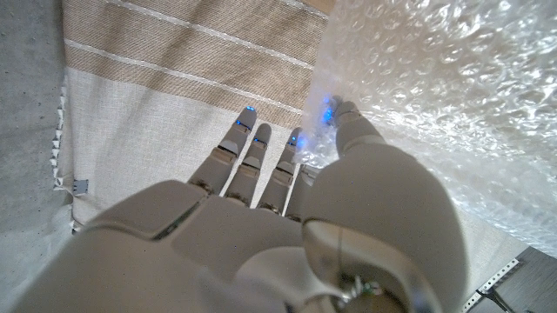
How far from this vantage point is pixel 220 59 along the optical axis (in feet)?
1.606

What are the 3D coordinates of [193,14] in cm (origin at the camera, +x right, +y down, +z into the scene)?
(-20.5, -32.0, 44.8)

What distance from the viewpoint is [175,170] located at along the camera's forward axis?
60.5 cm

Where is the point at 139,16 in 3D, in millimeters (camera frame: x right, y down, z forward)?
(-325, -312, 442)

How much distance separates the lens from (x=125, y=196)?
25.04 inches

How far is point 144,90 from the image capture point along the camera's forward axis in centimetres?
51.0

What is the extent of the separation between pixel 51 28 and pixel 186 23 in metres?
0.307

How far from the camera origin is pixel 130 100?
1.706 ft

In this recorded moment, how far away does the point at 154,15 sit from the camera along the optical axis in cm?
44.4

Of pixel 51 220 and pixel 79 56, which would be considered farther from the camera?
pixel 51 220

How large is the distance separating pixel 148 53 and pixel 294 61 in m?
0.361

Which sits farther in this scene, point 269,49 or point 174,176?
point 174,176

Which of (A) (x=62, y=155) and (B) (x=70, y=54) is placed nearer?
(B) (x=70, y=54)

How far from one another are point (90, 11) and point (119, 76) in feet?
0.410

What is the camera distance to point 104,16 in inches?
17.36

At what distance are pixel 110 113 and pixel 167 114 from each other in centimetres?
15.1

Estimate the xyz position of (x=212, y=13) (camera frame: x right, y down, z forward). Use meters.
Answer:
(-0.161, -0.322, 0.450)

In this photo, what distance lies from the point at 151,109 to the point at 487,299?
2529mm

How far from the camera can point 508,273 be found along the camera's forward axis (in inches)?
59.18

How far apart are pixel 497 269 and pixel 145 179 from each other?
1379 mm

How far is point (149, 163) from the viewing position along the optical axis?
0.594 m
